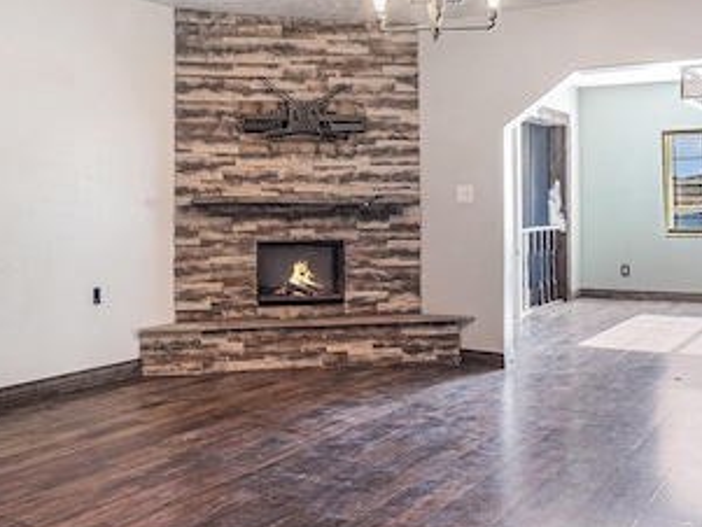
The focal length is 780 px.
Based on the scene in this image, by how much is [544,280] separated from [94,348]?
6056mm

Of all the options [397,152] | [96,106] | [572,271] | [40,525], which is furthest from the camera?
[572,271]

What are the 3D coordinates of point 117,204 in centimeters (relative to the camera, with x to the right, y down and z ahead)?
(-171, -44, 559)

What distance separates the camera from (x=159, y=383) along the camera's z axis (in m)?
5.57

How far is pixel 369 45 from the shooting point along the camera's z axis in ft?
20.8

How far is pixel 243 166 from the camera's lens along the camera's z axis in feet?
20.1

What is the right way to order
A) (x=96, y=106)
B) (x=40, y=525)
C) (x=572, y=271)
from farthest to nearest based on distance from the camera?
(x=572, y=271) > (x=96, y=106) > (x=40, y=525)

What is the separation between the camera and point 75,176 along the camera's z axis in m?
5.27

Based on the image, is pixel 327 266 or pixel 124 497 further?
pixel 327 266

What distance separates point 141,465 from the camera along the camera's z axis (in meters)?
3.77

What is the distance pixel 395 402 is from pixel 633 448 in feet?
4.91

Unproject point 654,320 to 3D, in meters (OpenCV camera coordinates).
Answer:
(3.22, 0.58, 8.52)

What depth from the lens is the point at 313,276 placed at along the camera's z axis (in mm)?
6561

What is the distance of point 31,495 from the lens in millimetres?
3375

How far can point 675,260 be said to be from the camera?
33.0 feet

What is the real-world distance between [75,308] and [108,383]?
60 cm

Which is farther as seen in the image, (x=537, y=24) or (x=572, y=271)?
(x=572, y=271)

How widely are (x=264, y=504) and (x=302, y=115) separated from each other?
3.58m

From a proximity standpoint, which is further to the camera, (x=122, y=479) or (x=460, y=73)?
(x=460, y=73)

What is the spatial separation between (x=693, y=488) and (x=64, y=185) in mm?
4104

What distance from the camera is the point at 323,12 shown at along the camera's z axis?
5.97m

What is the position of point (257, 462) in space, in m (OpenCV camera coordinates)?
(-0.45, 0.95, 3.81)

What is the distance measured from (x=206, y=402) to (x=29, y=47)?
2573 mm
